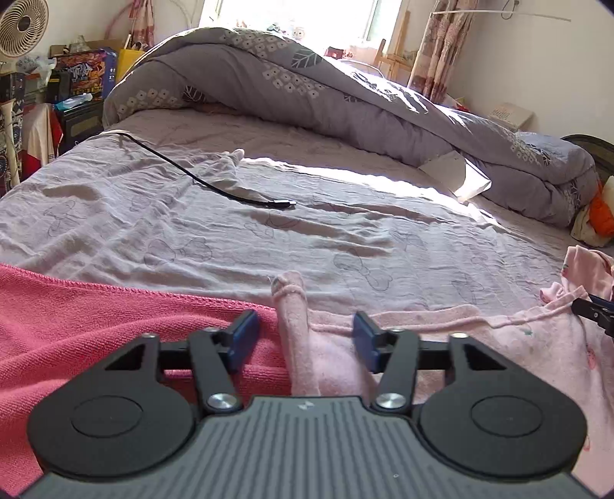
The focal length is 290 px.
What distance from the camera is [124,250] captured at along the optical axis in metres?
0.173

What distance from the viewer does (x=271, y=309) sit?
16.5cm

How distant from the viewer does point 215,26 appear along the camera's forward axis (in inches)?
20.53

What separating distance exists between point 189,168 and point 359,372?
29.3cm

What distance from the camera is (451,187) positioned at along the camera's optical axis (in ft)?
1.895

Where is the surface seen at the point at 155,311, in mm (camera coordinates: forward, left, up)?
(133, 80, -33)

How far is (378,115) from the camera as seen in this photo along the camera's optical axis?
61.5cm

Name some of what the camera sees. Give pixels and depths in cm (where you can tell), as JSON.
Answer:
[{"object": "wrinkled lilac bed sheet", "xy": [268, 230], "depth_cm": 24.8}, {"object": "rolled grey flowered duvet", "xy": [307, 88], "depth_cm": 57.9}, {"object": "coral pink cloth", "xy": [76, 326], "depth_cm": 10.3}, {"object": "black cable", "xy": [220, 192]}, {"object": "pink fabric", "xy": [291, 318], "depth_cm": 13.4}]

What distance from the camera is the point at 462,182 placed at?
58.1cm

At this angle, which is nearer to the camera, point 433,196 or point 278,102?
point 433,196

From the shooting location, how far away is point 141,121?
433 mm

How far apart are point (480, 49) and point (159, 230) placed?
2.581m

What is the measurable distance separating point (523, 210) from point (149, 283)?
3.148 ft

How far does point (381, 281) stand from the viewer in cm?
23.1

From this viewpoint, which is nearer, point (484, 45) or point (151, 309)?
point (151, 309)

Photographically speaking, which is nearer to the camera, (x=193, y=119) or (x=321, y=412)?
(x=321, y=412)

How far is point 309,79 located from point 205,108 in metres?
0.253

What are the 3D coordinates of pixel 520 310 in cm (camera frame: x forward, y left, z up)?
(25.5, -24.1, -7.0)
